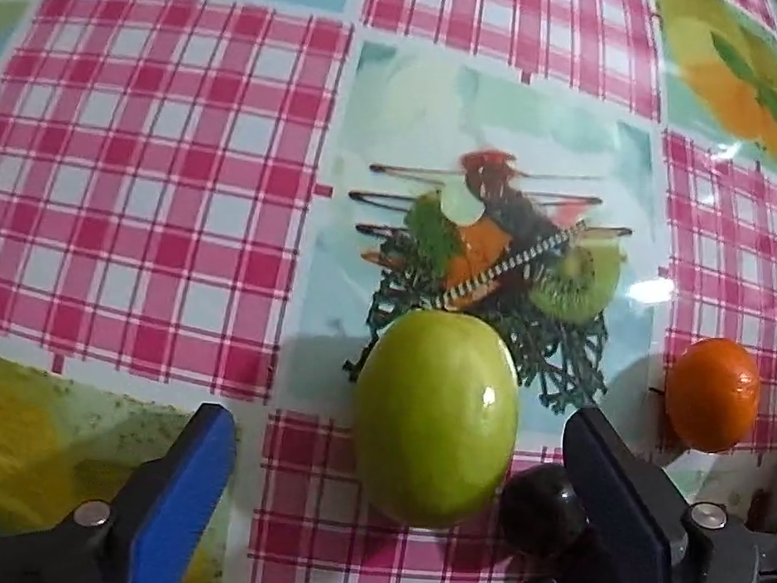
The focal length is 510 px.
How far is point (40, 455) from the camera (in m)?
0.11
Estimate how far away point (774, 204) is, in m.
0.18
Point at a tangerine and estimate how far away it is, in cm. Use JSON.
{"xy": [710, 397], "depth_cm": 12.4}
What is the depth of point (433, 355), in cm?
10.5
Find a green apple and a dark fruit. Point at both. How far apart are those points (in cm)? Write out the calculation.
Green apple: at (438, 389), depth ~ 10.2 cm
Dark fruit: at (540, 516), depth ~ 11.6 cm
Difference across the image ~ 4.8 cm
Depth difference = 11.6 - 10.2 = 1.4 cm
Straight-line distance = sqrt(difference across the image**2 + depth difference**2) = sqrt(4.8**2 + 1.4**2) = 5.0 cm
